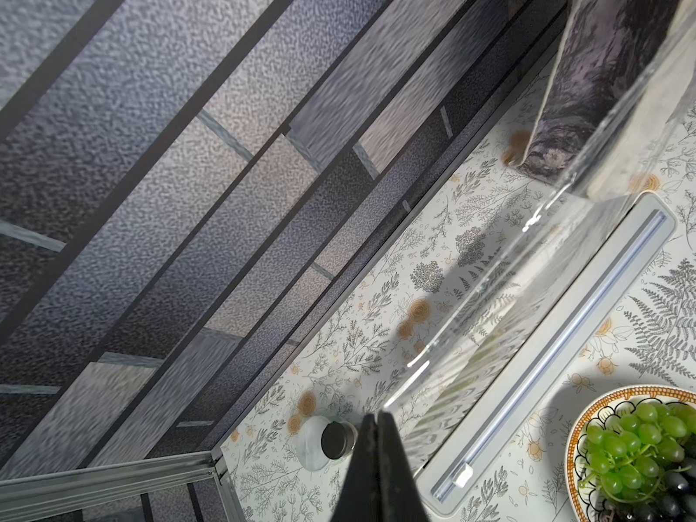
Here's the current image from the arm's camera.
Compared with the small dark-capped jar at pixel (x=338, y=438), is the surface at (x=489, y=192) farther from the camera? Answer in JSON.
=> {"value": true}
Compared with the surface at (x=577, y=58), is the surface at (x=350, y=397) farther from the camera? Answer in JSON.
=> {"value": true}
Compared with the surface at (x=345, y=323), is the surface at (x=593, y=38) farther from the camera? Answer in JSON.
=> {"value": false}
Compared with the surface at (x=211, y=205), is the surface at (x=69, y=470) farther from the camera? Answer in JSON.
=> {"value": true}
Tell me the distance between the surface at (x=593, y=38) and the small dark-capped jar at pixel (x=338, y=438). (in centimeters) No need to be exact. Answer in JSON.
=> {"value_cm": 56}
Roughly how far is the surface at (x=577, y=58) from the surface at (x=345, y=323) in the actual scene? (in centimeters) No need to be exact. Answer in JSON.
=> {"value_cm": 51}
